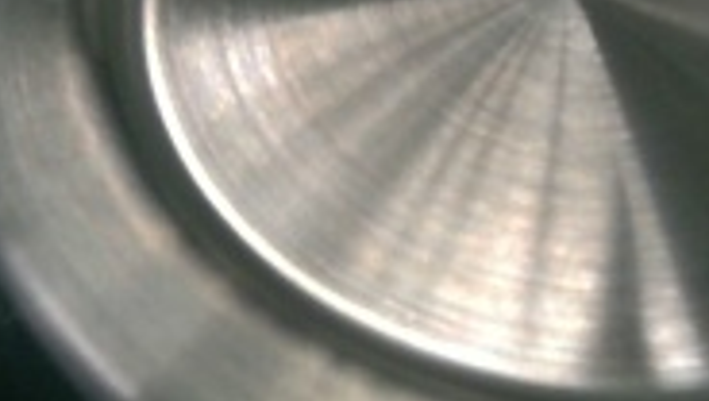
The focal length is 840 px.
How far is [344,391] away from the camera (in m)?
0.063

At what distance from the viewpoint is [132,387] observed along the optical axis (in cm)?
6.3

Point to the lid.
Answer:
[564, 63]

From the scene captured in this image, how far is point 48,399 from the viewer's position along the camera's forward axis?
0.078m

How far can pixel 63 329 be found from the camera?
0.216ft
